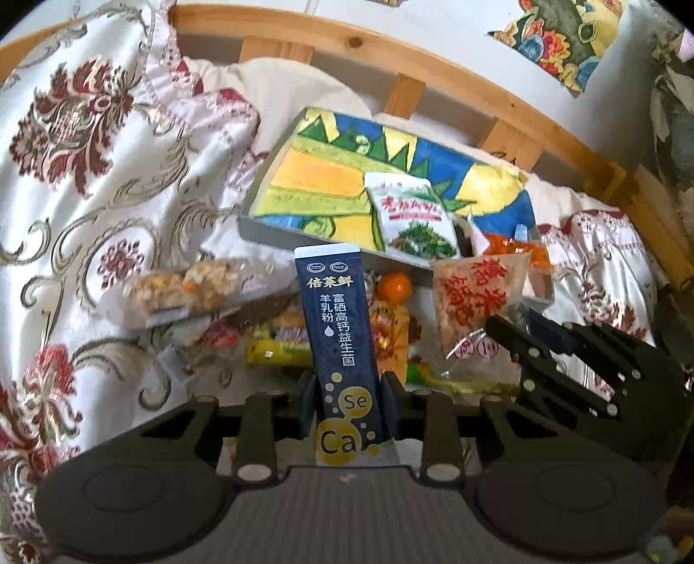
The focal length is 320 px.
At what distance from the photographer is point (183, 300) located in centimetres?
18.4

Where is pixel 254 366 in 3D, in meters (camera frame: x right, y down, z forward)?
(-0.069, 0.048, 0.226)

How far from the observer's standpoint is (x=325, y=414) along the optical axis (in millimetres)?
132

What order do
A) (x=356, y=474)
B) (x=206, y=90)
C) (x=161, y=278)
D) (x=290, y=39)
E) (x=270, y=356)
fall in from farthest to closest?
(x=290, y=39), (x=206, y=90), (x=270, y=356), (x=161, y=278), (x=356, y=474)

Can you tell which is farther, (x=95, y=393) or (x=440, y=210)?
(x=440, y=210)

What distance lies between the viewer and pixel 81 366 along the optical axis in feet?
0.47

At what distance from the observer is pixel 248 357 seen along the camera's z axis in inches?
8.47

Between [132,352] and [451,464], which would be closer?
[451,464]

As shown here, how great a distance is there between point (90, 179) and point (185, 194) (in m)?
0.11

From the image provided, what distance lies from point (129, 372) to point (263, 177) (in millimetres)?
245

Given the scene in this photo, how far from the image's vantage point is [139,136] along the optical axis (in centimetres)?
27.7

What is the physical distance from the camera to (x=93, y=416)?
136mm

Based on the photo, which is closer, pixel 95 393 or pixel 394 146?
pixel 95 393

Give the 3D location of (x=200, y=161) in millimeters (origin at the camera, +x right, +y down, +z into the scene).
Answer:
(-144, -135, 267)

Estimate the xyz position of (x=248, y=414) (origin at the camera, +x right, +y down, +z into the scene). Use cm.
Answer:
(-2.8, 3.2, 8.3)

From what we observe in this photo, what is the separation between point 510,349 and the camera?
0.19m

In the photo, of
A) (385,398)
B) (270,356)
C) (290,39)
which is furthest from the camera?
(290,39)

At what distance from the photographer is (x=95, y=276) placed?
0.571ft

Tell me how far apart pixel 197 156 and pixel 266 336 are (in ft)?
0.63

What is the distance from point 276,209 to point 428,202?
7.48 inches

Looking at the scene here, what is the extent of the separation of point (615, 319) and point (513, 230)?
0.20 metres

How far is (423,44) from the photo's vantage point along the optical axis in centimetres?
41.9

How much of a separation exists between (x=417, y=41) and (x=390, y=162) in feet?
0.86
